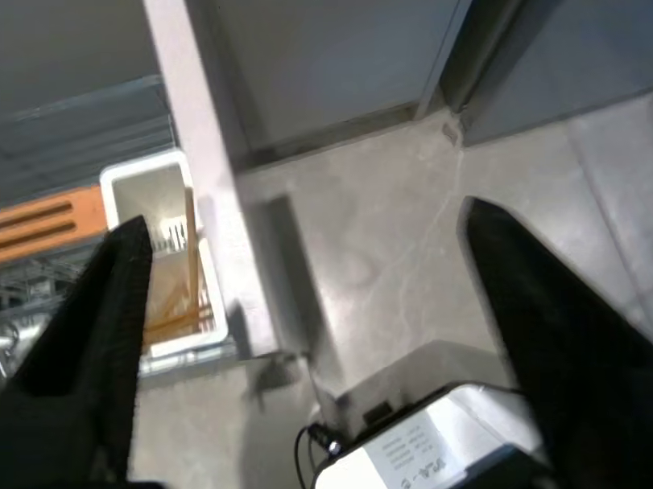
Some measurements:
measured distance the pale tiled floor @ (424, 229) to the point at (180, 449): 601 millimetres
measured distance the point at (450, 308) to the point at (180, 328): 661 millimetres
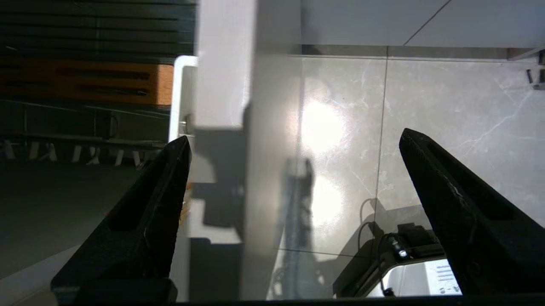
measured distance the point at (375, 213) to the point at (520, 64): 567 millimetres
measured distance the point at (367, 186) to the point at (364, 247): 193 millimetres
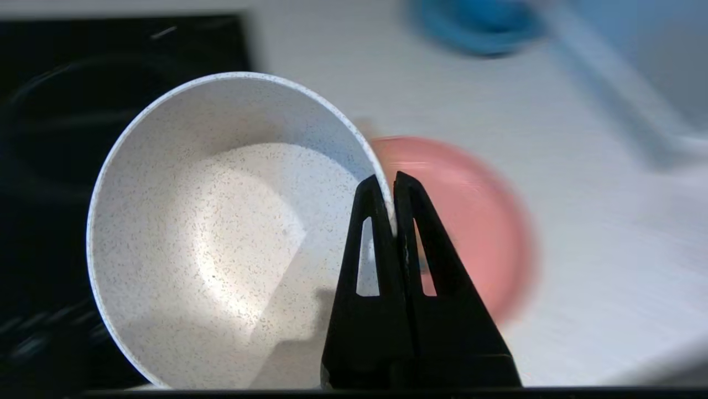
measured distance the point at (613, 106) to the point at (535, 356): 354 millimetres
measured distance the point at (600, 247) to the point at (672, 322): 85 millimetres
